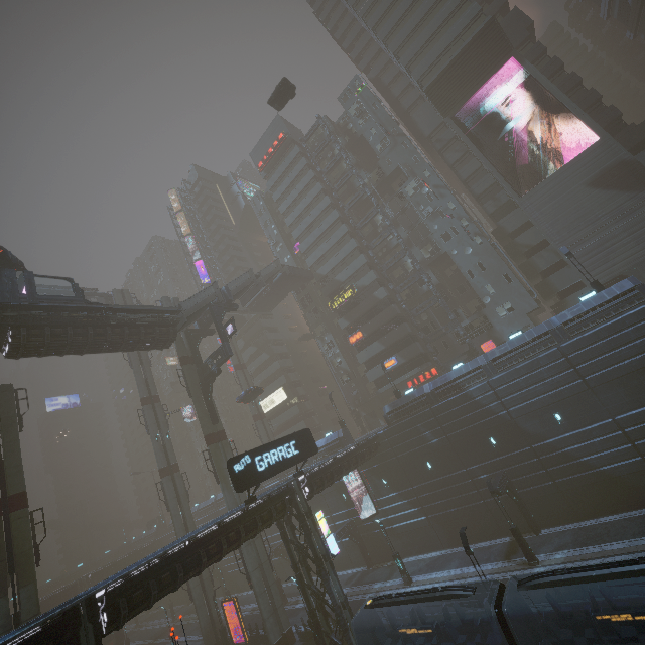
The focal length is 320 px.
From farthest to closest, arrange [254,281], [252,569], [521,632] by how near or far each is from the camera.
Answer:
[254,281] > [252,569] > [521,632]

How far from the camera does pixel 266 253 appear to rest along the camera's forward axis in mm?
78750

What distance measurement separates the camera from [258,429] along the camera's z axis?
50406 mm

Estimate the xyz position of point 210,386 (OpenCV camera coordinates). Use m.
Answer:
(-11.85, 6.75, 34.00)

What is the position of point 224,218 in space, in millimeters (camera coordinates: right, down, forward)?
(-22947, -24359, 75312)

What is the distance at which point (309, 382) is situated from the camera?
63.5 m

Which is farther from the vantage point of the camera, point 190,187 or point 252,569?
point 190,187

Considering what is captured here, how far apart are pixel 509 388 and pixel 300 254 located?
41.1 metres

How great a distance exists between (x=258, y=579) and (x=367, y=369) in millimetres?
27269

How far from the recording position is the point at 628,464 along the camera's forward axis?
22891 mm

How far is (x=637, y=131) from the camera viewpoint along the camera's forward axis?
32875 millimetres

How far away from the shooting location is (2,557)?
64.0 feet

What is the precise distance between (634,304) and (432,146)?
3321 cm

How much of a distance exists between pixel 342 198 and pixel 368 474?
1617 inches

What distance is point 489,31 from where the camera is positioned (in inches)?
1428

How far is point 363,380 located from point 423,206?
26.9 m

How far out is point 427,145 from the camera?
4925cm

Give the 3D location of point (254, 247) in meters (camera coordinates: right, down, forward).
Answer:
(-16.14, -17.81, 76.50)

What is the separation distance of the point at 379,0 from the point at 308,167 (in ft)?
75.6

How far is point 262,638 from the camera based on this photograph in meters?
30.3

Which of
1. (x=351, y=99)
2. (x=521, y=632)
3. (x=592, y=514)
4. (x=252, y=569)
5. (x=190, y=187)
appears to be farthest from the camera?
(x=190, y=187)

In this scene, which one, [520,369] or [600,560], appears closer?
[600,560]

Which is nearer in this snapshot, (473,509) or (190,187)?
(473,509)
